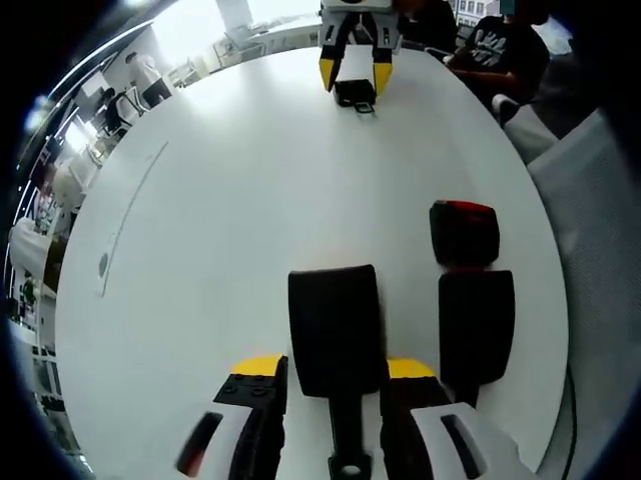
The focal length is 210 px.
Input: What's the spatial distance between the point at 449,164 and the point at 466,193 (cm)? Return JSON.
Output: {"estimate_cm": 3.7}
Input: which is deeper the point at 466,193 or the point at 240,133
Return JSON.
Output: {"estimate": "point at 240,133"}
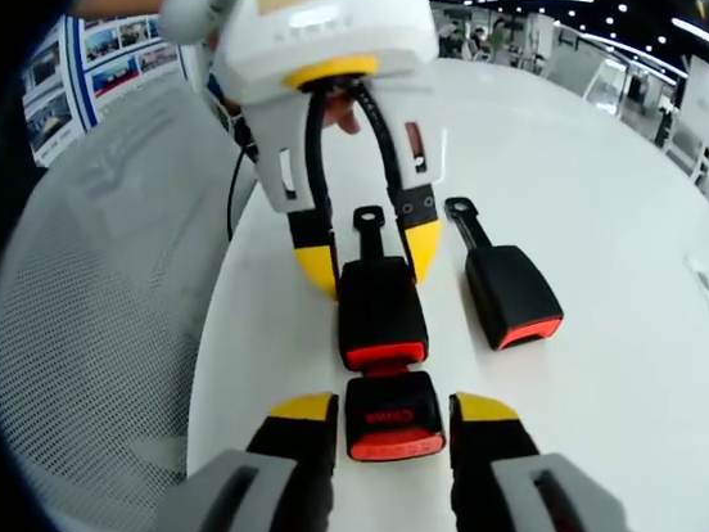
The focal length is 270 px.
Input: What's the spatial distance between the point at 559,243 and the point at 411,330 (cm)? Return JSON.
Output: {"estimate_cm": 18.1}
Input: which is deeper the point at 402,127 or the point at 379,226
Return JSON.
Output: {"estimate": "point at 379,226"}
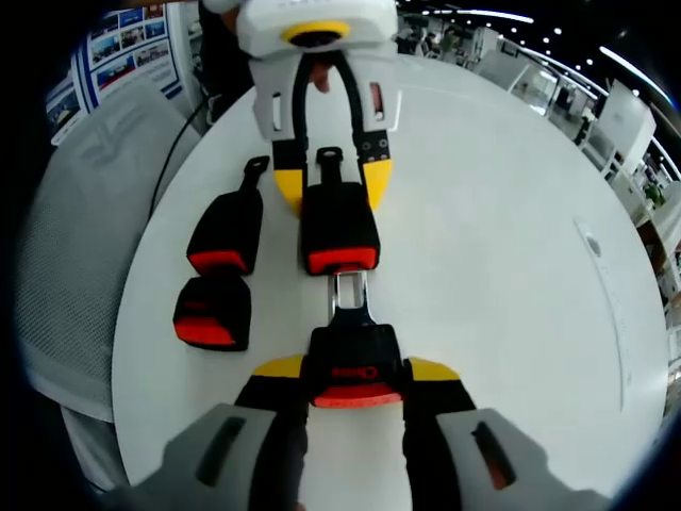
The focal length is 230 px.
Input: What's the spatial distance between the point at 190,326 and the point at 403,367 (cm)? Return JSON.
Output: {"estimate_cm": 12.5}
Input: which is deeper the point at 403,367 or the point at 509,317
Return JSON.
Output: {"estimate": "point at 509,317"}
